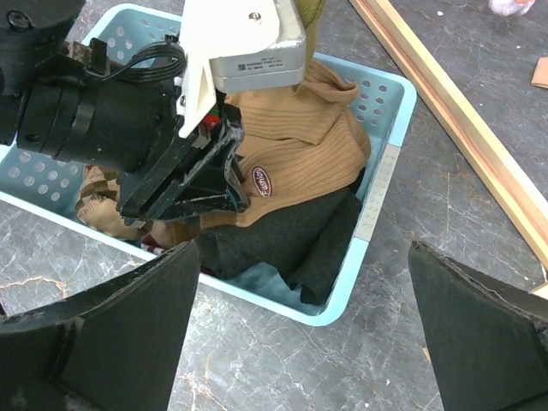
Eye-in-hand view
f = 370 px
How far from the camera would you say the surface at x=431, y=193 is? Estimated at 343 mm.
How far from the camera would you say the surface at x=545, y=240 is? Estimated at 293 mm.
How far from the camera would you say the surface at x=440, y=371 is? Estimated at 111 mm.
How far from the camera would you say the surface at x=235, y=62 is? Estimated at 166 mm.
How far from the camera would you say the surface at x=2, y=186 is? Estimated at 310 mm.
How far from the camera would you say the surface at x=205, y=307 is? Estimated at 328 mm.
